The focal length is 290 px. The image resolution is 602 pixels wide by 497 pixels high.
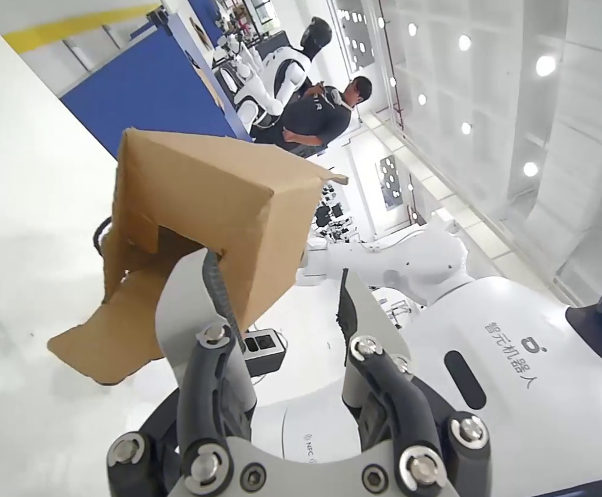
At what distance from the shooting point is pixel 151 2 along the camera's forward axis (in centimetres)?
335.6

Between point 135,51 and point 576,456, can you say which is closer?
point 576,456

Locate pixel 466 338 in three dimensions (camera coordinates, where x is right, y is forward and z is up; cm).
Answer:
(19.3, 31.6, -10.4)

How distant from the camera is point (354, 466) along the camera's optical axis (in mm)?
55

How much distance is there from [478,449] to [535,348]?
0.997ft

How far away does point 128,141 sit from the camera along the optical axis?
13.5cm

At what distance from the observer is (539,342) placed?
11.08 inches

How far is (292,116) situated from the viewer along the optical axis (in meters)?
2.33

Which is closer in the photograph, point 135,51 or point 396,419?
point 396,419

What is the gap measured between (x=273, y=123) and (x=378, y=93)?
514.1 cm

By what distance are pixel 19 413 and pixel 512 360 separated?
0.50 m

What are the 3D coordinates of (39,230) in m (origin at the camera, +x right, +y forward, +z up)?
(-0.335, 0.367, 0.024)

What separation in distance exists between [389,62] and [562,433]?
7.26 meters

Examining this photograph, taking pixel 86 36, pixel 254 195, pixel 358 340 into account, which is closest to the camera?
pixel 358 340

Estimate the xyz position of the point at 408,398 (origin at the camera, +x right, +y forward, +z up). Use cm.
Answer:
(2.7, 6.8, -3.8)

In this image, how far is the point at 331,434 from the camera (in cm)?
36.5

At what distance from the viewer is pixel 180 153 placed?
0.424ft

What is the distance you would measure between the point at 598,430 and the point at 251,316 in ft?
1.13

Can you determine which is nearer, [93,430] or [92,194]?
[93,430]

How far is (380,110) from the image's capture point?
22.140 ft

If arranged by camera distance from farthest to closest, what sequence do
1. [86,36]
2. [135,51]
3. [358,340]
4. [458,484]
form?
[86,36]
[135,51]
[358,340]
[458,484]

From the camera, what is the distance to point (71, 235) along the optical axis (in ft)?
1.34

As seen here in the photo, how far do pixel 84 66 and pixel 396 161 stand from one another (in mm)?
5587
